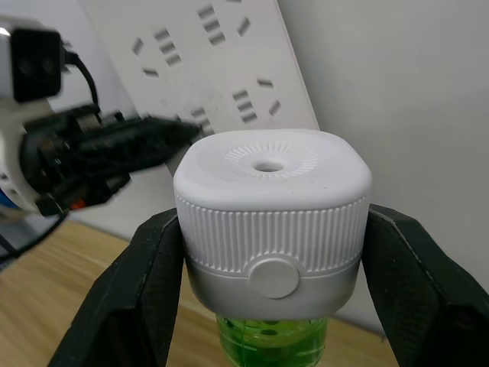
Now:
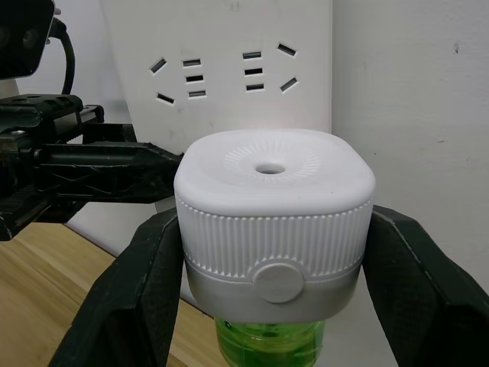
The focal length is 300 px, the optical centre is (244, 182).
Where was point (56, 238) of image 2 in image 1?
[111, 246]
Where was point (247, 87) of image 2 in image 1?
[208, 40]
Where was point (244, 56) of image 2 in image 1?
[197, 14]
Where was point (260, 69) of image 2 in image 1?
[214, 21]
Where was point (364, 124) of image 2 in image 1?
[331, 53]
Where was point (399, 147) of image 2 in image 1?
[368, 65]
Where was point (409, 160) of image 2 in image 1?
[381, 75]
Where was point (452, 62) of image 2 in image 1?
out of view
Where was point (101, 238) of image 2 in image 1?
hidden
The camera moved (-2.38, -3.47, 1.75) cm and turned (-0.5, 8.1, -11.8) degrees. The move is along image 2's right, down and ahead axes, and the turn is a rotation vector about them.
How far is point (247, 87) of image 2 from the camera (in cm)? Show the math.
In image 1: (208, 40)
Lens distortion: small
With the camera's turn undone = (208, 40) rotated by (0.5, -8.1, 11.8) degrees = (195, 25)
Shift in y = 25 - 87 = -62 px
Pixels from centre = 25 - 182 = -157 px
Depth = (focal length * move down - pixels from centre * move ahead) / shift = (300 * (-3.47) - (-157) * 1.75) / (-62) = (-1041 - (-274.75)) / (-62) = -766.25 / (-62) = 12.4 cm
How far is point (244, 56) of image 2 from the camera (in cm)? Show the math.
In image 1: (197, 14)
Lens distortion: small
With the camera's turn undone = (197, 14) rotated by (0.5, -8.1, 11.8) degrees = (190, -4)
Shift in y = -4 - 56 = -60 px
Pixels from centre = -4 - 182 = -186 px
Depth = (focal length * move down - pixels from centre * move ahead) / shift = (300 * (-3.47) - (-186) * 1.75) / (-60) = (-1041 - (-325.5)) / (-60) = -715.5 / (-60) = 11.9 cm
